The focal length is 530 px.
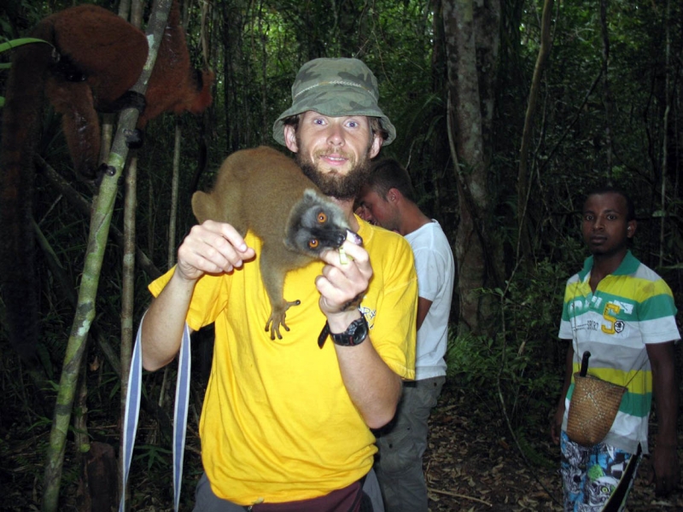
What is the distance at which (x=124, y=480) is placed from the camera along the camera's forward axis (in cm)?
169

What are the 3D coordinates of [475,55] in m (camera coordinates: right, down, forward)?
(1.26, -1.89, 4.96)

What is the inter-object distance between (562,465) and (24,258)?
9.73 feet

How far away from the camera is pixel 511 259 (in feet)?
19.6

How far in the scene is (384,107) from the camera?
646 centimetres

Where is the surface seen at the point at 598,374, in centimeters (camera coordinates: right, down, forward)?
(146, 67, 299)

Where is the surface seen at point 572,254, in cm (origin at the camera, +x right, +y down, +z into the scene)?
(210, -1, 480)

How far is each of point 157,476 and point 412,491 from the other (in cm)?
206

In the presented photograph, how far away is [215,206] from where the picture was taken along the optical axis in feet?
9.32

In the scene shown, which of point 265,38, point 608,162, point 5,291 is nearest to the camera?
point 5,291

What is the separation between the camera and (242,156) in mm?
2885

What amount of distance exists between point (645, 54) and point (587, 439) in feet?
18.9

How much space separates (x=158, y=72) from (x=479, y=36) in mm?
3332

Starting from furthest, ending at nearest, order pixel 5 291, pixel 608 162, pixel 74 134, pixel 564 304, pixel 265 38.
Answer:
pixel 265 38 > pixel 608 162 > pixel 564 304 > pixel 74 134 > pixel 5 291

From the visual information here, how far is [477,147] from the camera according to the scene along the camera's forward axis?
4824mm

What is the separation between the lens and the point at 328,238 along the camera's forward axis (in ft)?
6.49

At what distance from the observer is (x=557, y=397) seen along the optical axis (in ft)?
16.8

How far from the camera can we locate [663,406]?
2.74 meters

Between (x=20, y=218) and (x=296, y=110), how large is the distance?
104 centimetres

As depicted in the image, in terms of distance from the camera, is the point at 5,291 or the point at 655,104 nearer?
the point at 5,291

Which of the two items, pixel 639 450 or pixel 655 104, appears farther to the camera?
pixel 655 104

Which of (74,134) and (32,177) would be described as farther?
(74,134)

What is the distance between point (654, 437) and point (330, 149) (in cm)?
497
